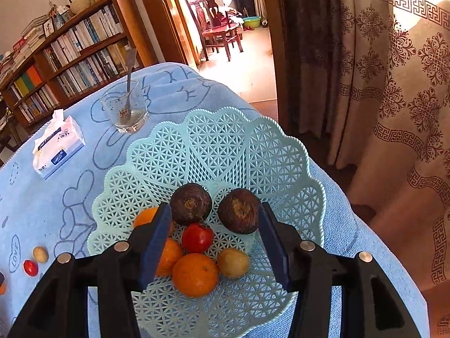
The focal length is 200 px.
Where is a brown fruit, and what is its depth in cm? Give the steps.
Location: (237, 208)
Edges: (236, 233), (240, 188)
Size in the image = √((240 − 236)² + (233 − 188)²) = 45 px
Actual size ≈ 3.9 cm
Depth = focal length × actual size ÷ size in the image = 200 × 3.9 ÷ 45 = 17.3 cm
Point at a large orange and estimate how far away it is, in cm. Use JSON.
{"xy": [195, 274], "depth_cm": 13.6}
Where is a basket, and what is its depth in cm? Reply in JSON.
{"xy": [223, 152], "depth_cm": 21.8}
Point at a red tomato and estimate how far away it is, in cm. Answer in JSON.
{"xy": [197, 238], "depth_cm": 16.1}
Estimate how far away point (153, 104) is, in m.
0.375
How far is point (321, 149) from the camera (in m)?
1.014
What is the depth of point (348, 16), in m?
0.428
